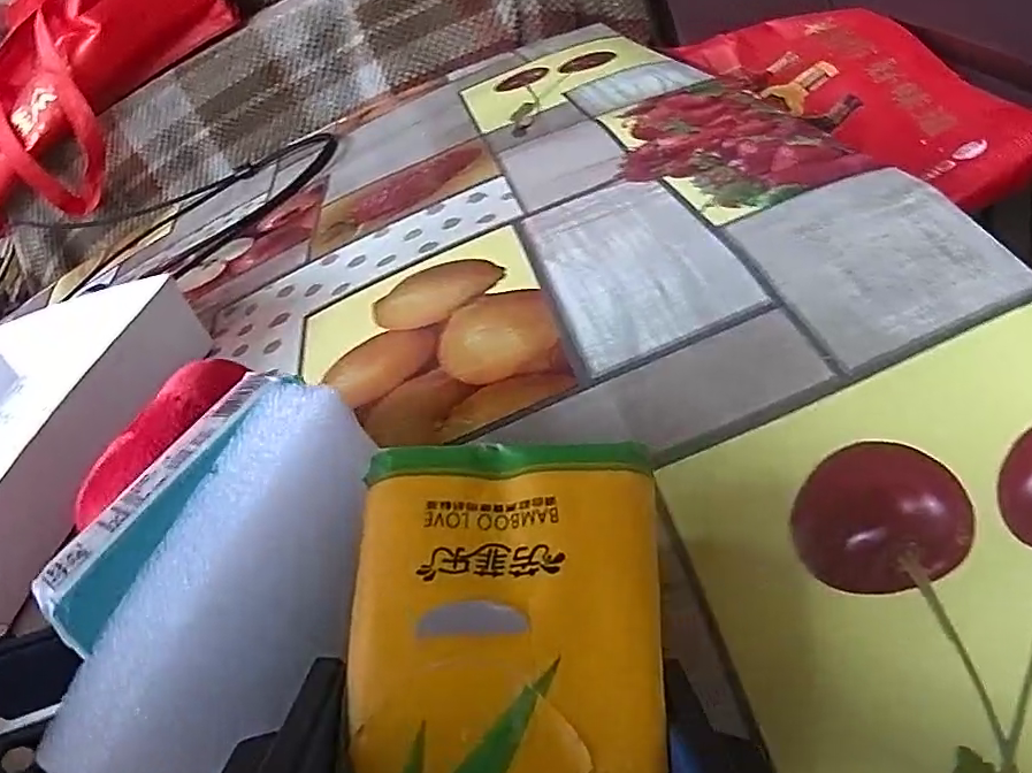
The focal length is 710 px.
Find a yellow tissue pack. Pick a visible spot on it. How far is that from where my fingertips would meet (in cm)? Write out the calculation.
Where the fingertips would meet: at (503, 690), depth ≈ 12.9 cm
Yellow tissue pack: at (506, 656), depth ≈ 10.0 cm
Forward = object depth - fingertip depth = 10.0 - 12.9 = -2.9 cm
Right of the fingertips ≈ 0.0 cm
Down from the fingertips ≈ -1.3 cm
Distance = √(forward² + right² + down²) = √((-2.9)² + 0.0² + (-1.3)²) = 3.2 cm
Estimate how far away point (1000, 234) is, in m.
0.430
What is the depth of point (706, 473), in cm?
15.4
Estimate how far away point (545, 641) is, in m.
0.101
